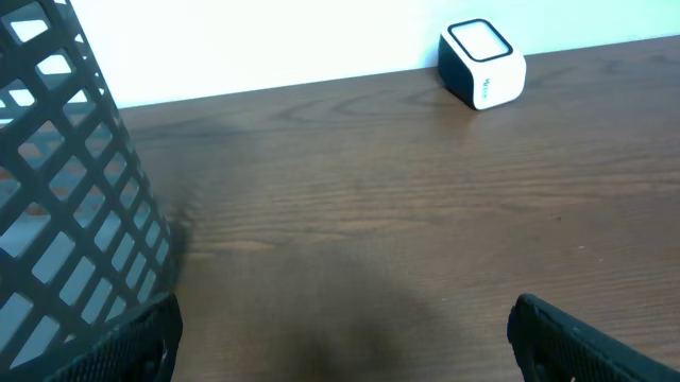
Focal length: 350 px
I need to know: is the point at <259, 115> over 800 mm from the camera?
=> nope
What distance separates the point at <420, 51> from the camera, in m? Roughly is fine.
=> 0.58 m
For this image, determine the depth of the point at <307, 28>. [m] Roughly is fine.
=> 0.53 m
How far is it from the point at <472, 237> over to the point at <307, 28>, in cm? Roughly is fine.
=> 40 cm
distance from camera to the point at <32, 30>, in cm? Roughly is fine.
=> 17 cm
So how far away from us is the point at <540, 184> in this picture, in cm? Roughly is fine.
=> 38 cm
